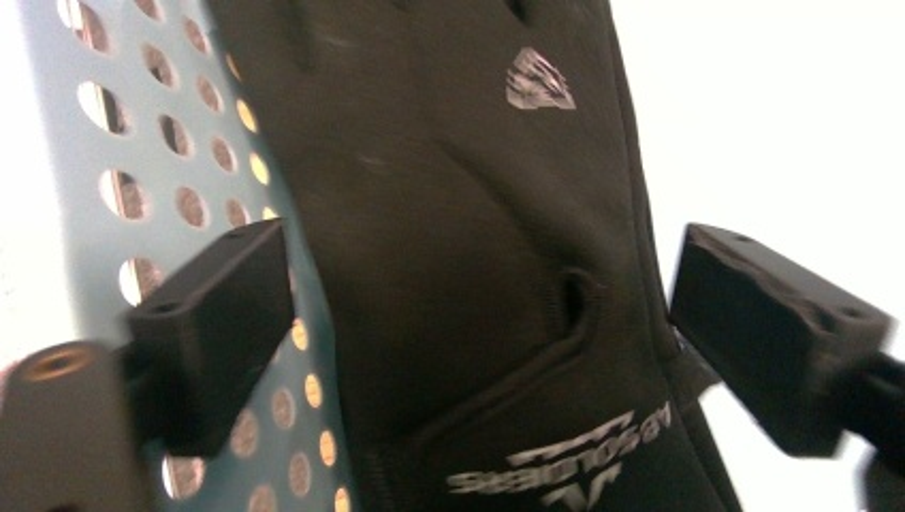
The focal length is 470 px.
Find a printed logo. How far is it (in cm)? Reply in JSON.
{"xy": [536, 84], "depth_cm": 10.6}
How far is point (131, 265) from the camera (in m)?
0.075
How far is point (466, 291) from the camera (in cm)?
10.1
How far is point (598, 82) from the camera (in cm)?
11.1
